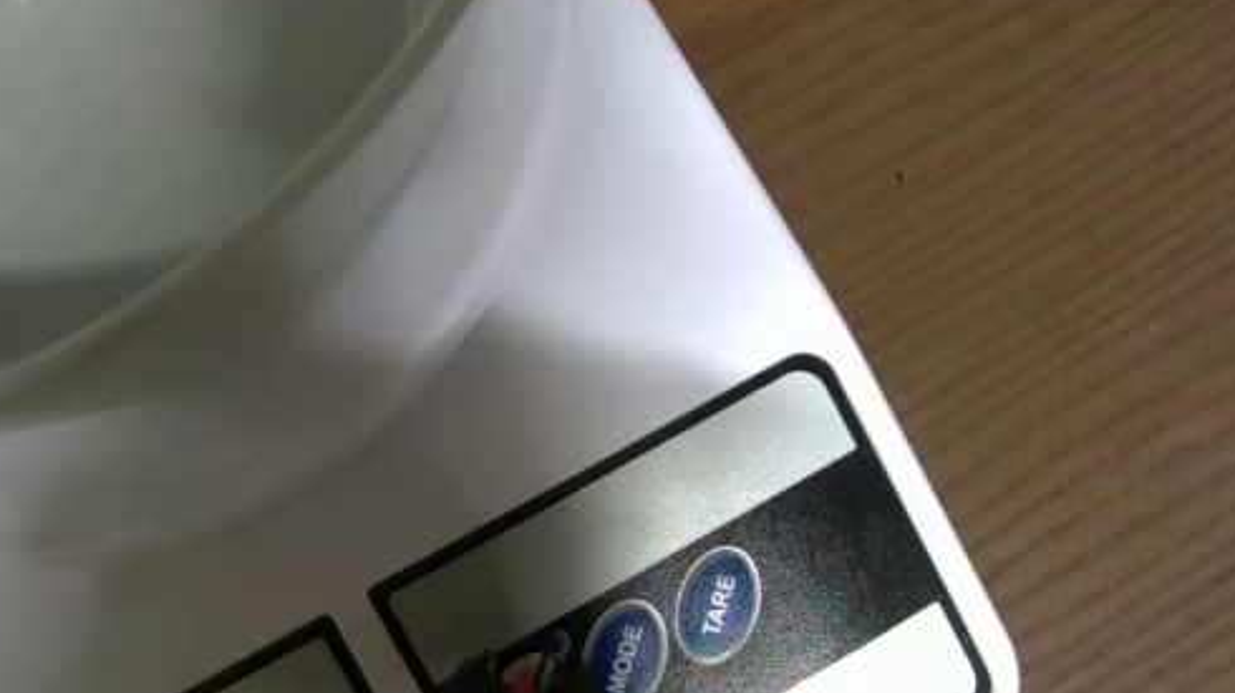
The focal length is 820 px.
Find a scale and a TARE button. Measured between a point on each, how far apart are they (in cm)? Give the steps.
Scale: pixel (643, 487), depth ~ 10.8 cm
TARE button: pixel (717, 606), depth ~ 10.8 cm
Gap across the image ~ 1.8 cm
Depth gap = 10.8 - 10.8 = 0.0 cm
Distance = sqrt(gap across the image**2 + depth gap**2) = sqrt(1.8**2 + 0.0**2) = 1.8 cm
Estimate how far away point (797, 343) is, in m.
0.110
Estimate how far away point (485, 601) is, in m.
0.106
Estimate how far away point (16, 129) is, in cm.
10.3
